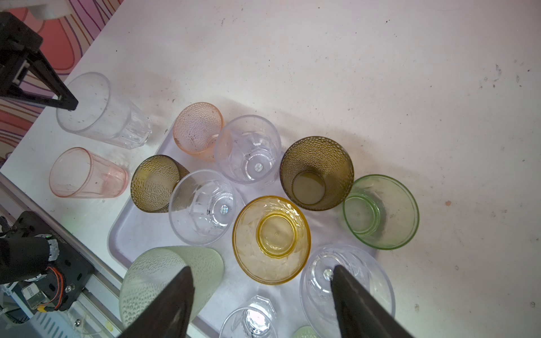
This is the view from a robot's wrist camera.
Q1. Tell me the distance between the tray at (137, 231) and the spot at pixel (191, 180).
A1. About 16.9 centimetres

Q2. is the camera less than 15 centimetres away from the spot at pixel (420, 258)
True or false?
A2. False

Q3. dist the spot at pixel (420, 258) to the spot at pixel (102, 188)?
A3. About 48.0 centimetres

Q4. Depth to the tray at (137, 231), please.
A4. About 32.5 centimetres

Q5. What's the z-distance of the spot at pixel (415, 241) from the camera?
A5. About 25.7 centimetres

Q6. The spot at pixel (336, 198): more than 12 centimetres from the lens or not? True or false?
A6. True

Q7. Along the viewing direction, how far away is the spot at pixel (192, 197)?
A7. About 26.6 centimetres

